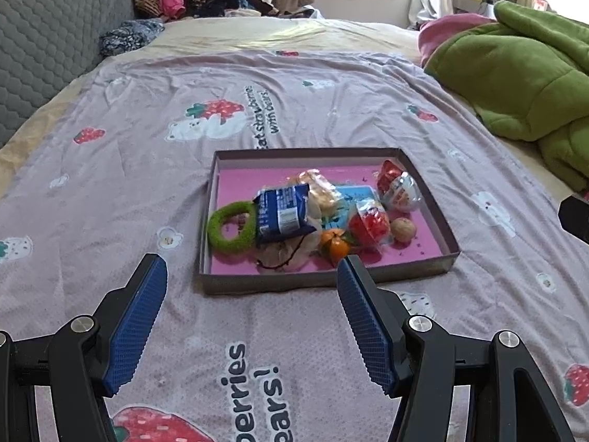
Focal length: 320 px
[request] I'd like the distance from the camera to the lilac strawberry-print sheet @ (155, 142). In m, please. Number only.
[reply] 0.546
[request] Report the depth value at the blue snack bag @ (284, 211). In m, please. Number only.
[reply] 0.341
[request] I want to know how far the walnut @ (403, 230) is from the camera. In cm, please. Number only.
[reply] 35.2
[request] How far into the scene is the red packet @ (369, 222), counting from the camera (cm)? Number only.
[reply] 33.6
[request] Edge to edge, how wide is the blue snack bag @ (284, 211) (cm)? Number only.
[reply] 5.5
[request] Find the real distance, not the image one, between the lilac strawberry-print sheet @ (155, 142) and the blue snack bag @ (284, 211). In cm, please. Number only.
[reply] 30.6
